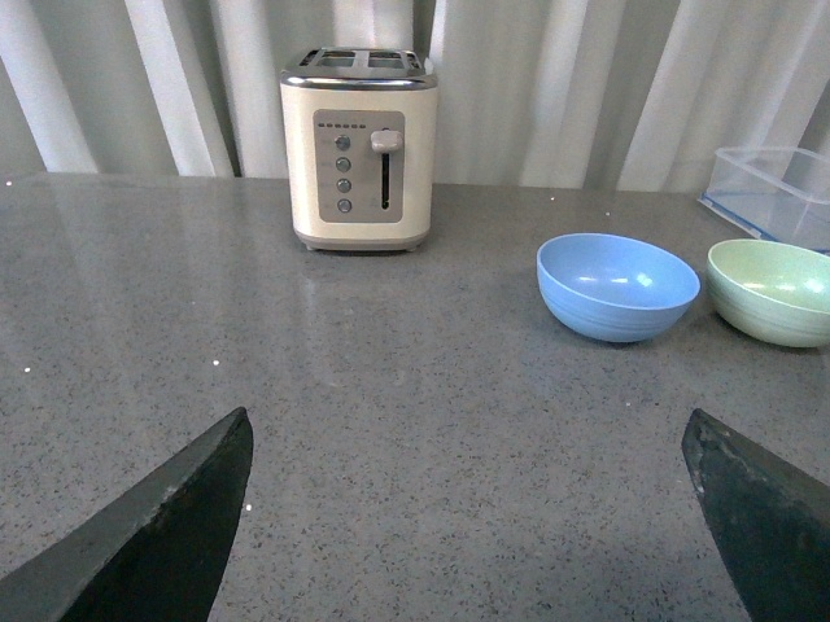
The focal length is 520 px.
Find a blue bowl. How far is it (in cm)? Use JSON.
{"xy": [615, 288], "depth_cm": 48.7}
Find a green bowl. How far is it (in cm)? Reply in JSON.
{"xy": [745, 290], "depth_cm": 41.8}
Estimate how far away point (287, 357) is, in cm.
41.1
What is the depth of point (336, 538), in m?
0.28
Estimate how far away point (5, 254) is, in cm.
54.7
